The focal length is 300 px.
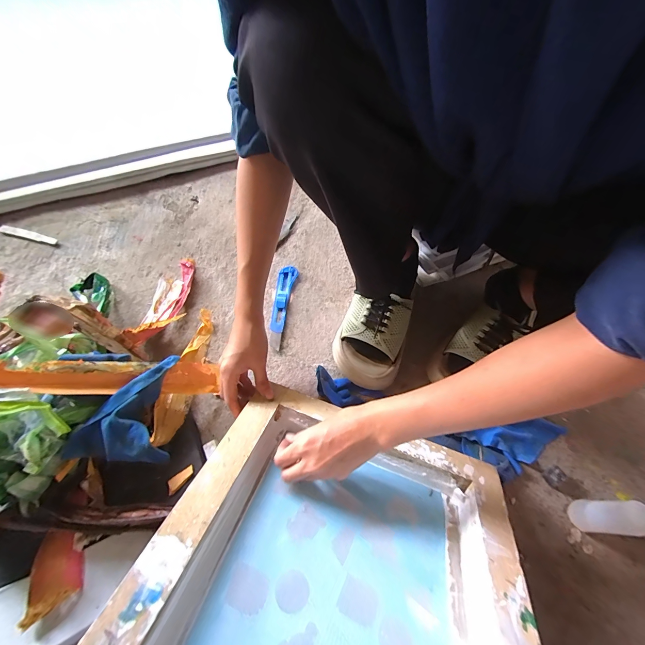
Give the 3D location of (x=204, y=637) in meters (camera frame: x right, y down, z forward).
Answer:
(-0.090, 0.239, 0.231)

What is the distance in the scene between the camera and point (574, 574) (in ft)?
1.181

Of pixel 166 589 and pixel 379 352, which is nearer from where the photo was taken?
pixel 166 589

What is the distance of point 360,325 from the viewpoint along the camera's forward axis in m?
0.445

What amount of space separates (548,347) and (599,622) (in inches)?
14.82

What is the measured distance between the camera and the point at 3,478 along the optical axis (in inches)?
13.04

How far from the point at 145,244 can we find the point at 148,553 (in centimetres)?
52.3

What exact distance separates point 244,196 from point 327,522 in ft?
1.222

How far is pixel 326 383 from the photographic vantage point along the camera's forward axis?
421mm

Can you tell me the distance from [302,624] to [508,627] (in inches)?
6.58

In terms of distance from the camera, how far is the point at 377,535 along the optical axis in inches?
12.59

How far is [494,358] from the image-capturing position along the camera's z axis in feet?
0.820

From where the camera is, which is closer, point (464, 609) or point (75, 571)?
point (464, 609)

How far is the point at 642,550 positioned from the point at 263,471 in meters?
0.475

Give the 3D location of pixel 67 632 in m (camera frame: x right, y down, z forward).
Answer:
(-0.249, 0.303, 0.296)

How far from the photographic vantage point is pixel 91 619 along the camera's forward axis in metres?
0.304

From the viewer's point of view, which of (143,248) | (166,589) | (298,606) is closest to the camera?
(166,589)

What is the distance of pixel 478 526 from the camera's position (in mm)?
315

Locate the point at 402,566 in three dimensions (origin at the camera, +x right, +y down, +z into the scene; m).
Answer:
(0.079, 0.242, 0.300)

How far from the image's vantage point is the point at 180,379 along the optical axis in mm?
409

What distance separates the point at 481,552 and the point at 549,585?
0.150 meters

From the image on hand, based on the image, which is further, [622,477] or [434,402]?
[622,477]

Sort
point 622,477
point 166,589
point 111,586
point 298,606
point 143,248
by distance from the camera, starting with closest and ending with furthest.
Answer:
point 166,589 → point 298,606 → point 111,586 → point 622,477 → point 143,248
